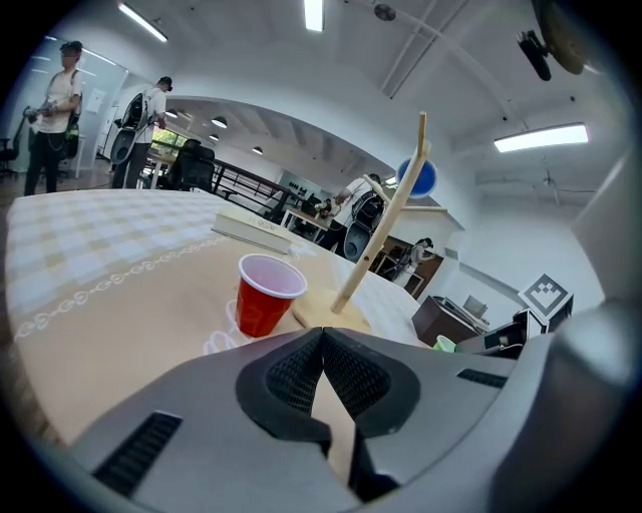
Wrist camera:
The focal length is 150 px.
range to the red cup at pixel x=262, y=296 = 13.0 centimeters
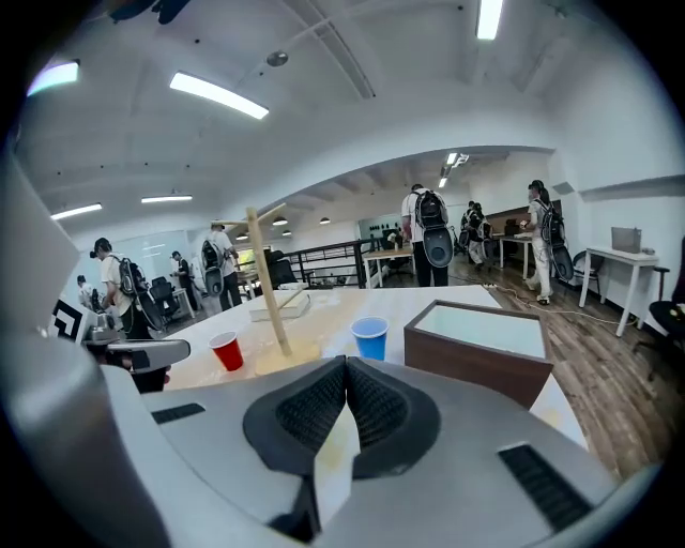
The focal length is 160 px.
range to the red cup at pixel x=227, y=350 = 31.5 centimeters
